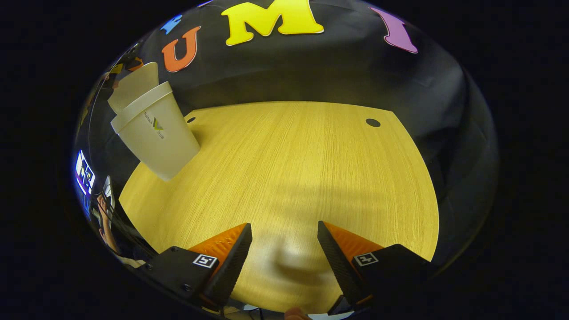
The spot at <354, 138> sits 339 mm from the camera.
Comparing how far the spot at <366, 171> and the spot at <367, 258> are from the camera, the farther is the spot at <366, 171>.
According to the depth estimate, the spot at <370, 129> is 353 mm from the camera.
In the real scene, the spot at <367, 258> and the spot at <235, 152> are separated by 366 mm, point to point.
